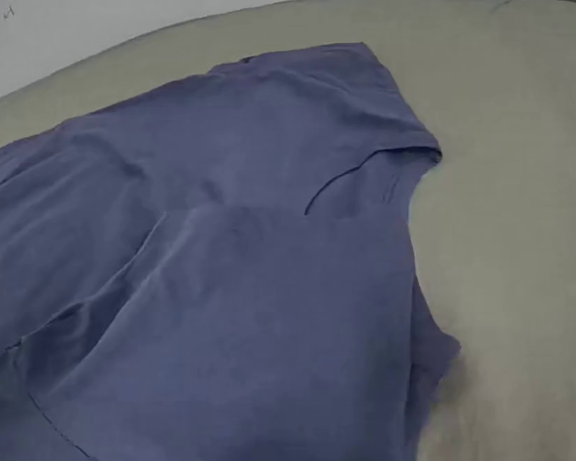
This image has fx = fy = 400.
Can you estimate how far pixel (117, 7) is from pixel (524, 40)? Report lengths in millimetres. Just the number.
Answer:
1077
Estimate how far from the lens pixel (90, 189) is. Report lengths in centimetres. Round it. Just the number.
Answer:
35
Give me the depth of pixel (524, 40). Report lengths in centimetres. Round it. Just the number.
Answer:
46
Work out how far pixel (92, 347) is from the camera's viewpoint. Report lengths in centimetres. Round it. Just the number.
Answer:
21
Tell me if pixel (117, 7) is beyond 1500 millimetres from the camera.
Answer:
no
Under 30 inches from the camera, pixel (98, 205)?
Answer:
yes
